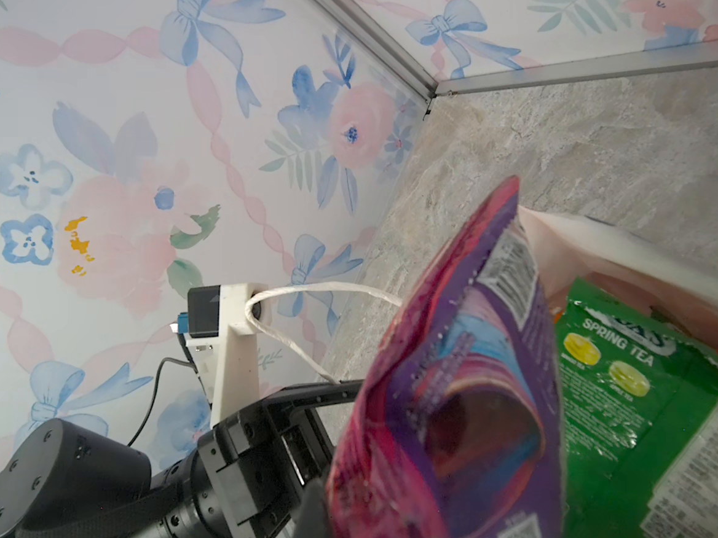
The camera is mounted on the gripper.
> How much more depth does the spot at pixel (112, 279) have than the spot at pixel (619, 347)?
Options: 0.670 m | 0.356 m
0.356 m
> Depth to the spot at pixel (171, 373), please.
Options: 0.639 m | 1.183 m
0.639 m
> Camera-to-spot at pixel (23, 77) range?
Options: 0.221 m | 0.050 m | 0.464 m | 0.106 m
0.464 m
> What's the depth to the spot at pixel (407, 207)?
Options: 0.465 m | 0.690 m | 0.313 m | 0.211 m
0.690 m
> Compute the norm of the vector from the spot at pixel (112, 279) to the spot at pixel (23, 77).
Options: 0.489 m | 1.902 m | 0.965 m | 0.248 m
0.248 m
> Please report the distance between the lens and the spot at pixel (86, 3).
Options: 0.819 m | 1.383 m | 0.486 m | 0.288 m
0.486 m
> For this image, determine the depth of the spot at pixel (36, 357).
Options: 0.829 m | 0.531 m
0.531 m
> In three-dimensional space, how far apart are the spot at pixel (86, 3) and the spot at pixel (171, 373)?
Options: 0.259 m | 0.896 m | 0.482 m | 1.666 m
0.482 m
